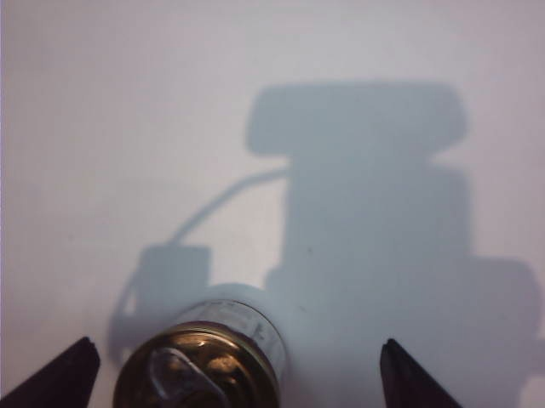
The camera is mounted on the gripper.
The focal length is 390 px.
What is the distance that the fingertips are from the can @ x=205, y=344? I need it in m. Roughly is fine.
0.03 m
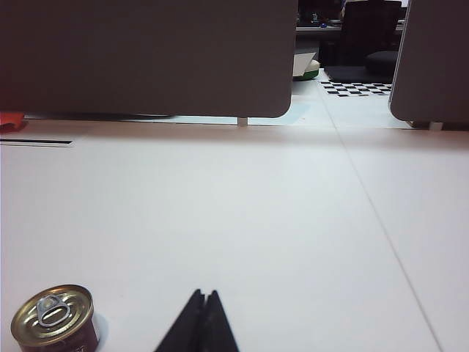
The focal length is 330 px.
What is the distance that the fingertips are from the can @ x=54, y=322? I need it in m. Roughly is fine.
0.20 m
